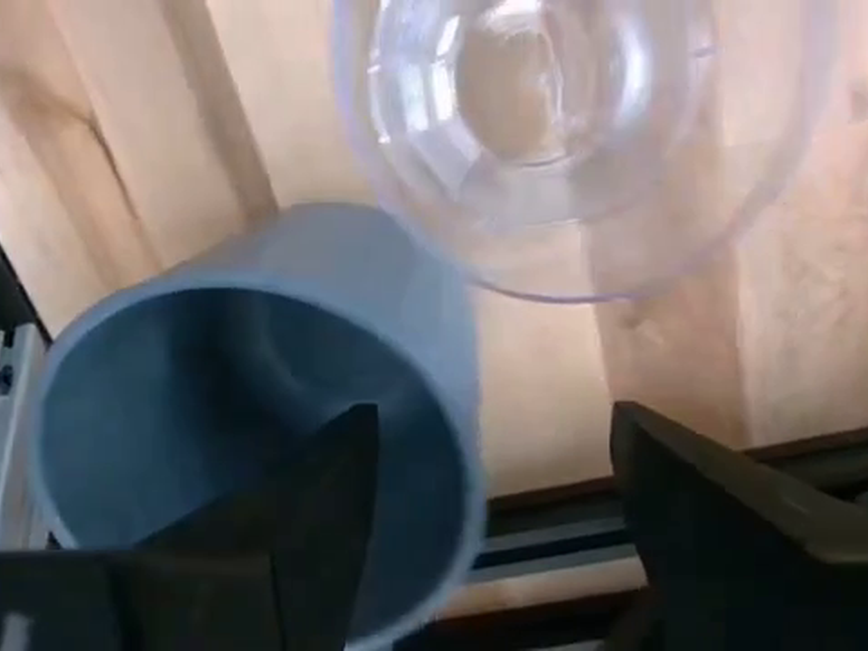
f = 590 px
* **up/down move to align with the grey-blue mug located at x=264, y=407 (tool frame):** 33 millimeters down
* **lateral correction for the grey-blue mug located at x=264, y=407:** left
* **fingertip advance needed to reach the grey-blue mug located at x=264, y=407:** 67 millimeters
